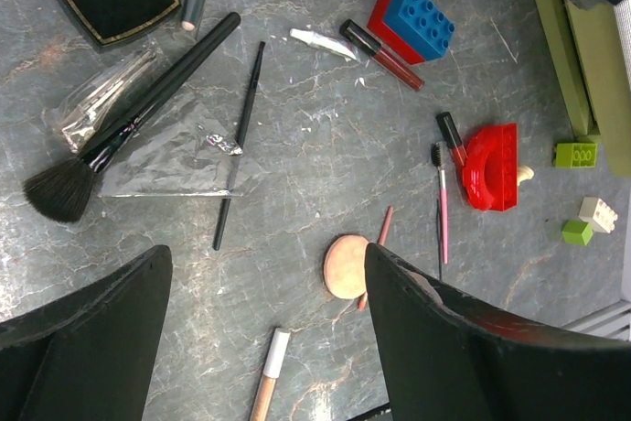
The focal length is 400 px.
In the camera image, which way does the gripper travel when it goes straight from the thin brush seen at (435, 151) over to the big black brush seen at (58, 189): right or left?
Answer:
left
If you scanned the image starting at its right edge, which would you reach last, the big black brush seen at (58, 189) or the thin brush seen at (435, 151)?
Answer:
the big black brush
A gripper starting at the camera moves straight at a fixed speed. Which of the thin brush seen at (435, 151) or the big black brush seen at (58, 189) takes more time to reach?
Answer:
the thin brush
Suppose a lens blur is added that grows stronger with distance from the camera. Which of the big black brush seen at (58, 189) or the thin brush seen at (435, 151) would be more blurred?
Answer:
the thin brush
